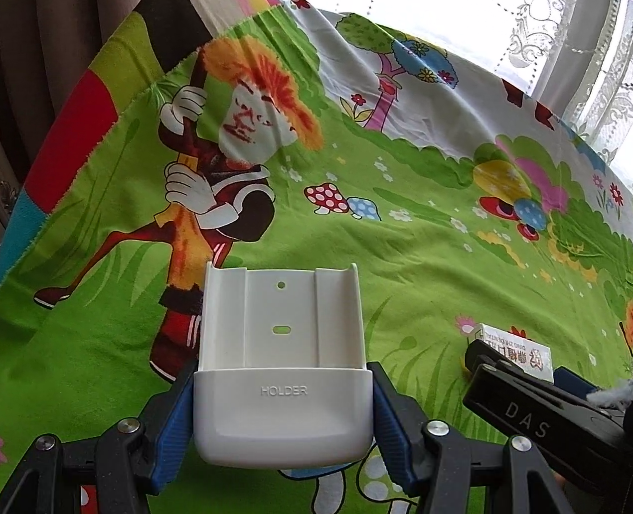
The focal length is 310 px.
farther item, point [522, 270] vs point [244, 112]: Point [522, 270]
camera proximity point [179, 65] vs point [372, 148]: Point [179, 65]
point [351, 35] distance to camera: 0.320m
point [123, 250] z-depth: 0.135m
viewer distance to point [94, 123]: 0.118m
